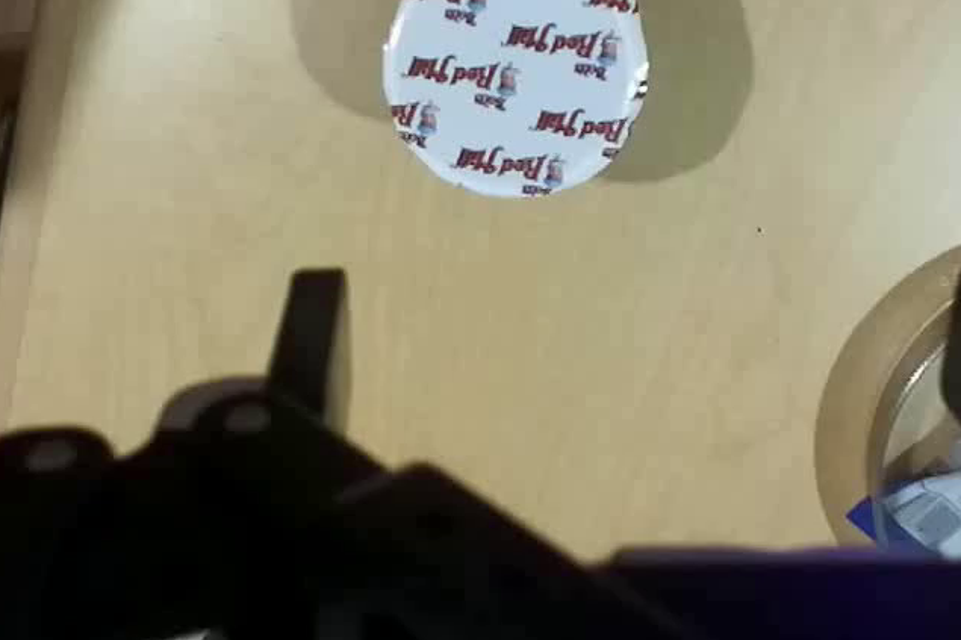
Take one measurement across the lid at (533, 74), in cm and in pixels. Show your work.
Real size ≈ 9.6 cm
Endpoints: (394, 22), (638, 113)
Size in pixels = √((638 − 394)² + (113 − 22)²) = 260 px
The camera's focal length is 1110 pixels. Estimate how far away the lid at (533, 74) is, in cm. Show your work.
Distance = focal length × real size / size in pixels = 1110 × 9.6 / 260 = 41.0 cm
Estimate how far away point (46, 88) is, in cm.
51.8
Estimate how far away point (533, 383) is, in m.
0.521
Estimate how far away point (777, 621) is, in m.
0.089
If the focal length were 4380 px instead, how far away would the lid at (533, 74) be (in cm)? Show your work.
Distance = focal length × real size / size in pixels = 4380 × 9.6 / 260 = 161.7 cm
